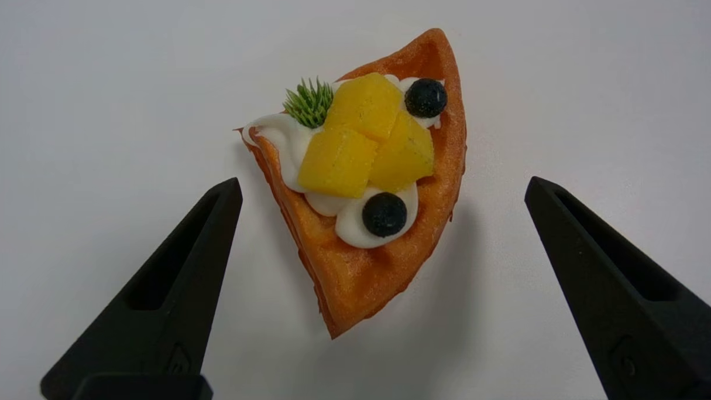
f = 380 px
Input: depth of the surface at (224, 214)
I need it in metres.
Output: 0.107 m
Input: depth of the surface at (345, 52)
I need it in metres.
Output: 0.170 m
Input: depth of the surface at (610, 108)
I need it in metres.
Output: 0.156 m
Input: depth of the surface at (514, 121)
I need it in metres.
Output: 0.159 m
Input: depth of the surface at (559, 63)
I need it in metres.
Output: 0.161 m
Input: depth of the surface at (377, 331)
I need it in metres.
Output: 0.151 m
